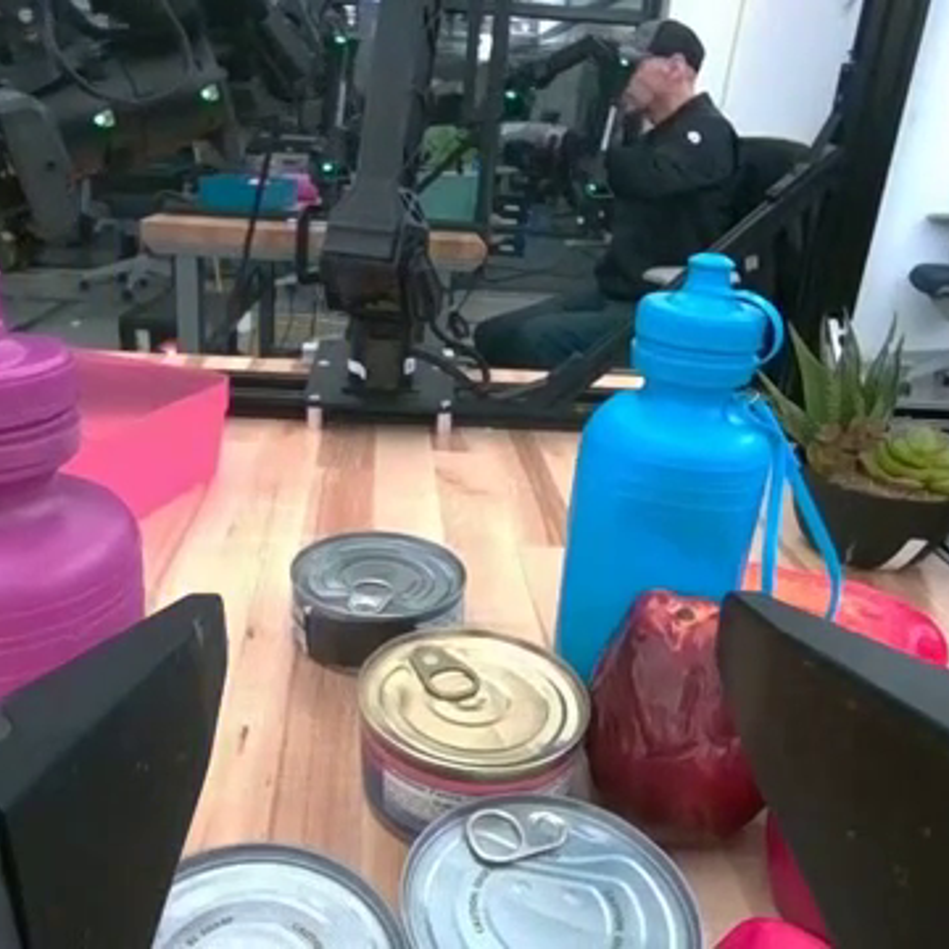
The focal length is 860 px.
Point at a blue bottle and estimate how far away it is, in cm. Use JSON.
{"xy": [686, 460], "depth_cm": 31.2}
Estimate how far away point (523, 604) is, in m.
0.461
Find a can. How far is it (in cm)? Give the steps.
Position in the image: (470, 699)
Opposite edges: (363, 736), (587, 727)
Size in the image = √((587 − 363)² + (736 − 727)²) = 224 px
Actual size ≈ 7.9 cm
Distance from the camera = focal length × actual size / size in the image = 860 × 7.9 / 224 = 30.3 cm
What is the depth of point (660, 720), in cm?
28.4
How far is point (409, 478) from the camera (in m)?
0.610
